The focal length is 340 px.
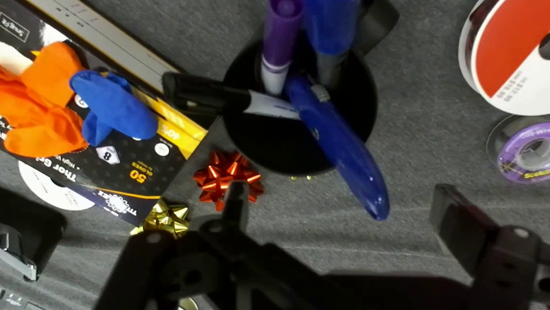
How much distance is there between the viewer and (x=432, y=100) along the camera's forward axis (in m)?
0.271

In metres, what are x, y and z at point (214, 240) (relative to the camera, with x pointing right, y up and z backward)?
(-0.019, -0.027, -0.108)

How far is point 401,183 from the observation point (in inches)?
12.50

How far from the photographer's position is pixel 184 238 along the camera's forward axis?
0.117 m

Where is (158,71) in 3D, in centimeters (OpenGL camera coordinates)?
(-8.9, 6.4, -26.6)

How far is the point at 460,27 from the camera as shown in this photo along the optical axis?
242mm

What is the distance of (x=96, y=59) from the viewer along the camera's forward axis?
0.234m

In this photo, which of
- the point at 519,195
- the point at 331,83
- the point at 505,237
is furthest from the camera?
the point at 519,195

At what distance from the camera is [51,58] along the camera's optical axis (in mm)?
229

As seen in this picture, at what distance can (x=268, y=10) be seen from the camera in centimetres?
12.0

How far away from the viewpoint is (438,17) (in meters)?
0.241

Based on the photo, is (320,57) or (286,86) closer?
(320,57)

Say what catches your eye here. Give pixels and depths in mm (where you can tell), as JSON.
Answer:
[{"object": "red bow", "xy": [228, 176]}, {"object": "red-and-white ribbon spool", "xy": [519, 58], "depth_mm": 223}, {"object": "blue-capped marker", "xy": [331, 20], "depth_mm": 111}, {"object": "black marker", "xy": [209, 93], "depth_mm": 152}, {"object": "purple marker", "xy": [282, 35], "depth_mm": 128}]

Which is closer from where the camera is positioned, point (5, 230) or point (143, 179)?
point (143, 179)

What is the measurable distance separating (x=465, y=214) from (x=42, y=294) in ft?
1.867

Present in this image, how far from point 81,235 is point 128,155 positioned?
21.2cm

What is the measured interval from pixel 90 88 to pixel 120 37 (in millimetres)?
59

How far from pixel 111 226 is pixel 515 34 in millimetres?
417
